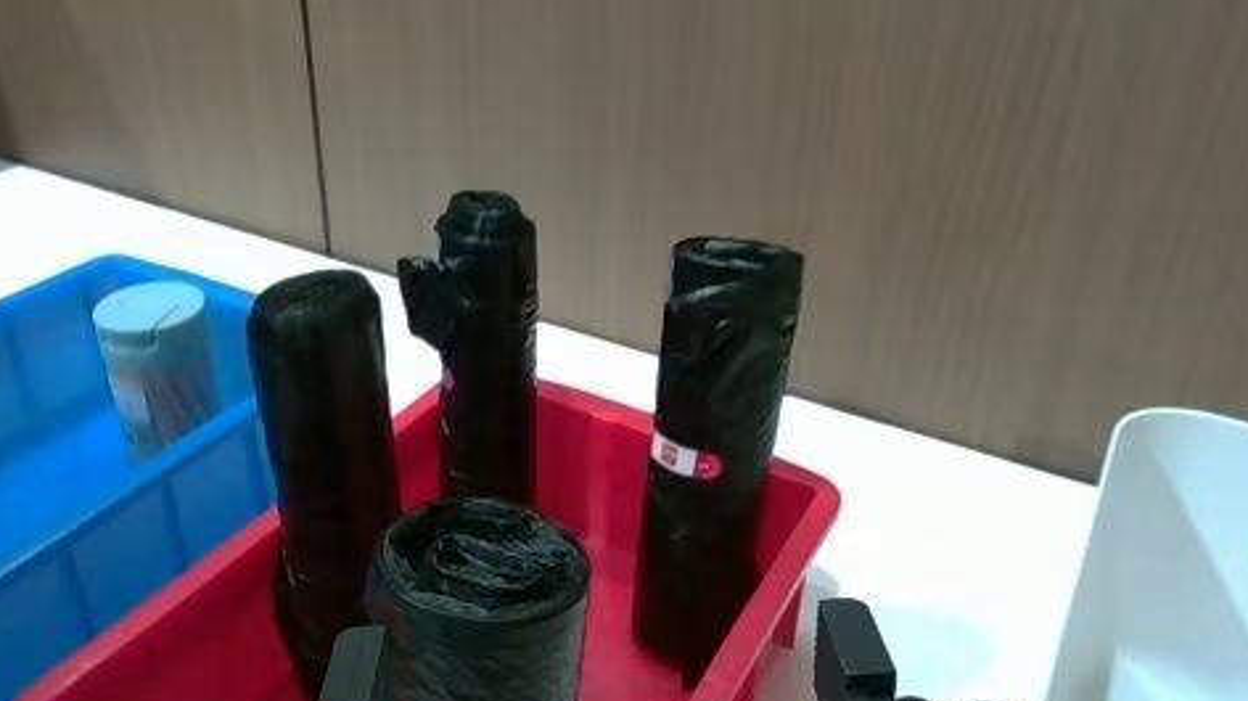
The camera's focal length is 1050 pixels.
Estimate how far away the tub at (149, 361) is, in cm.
45.6
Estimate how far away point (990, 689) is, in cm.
40.9
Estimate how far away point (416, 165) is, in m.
0.662
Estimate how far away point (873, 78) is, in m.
0.500
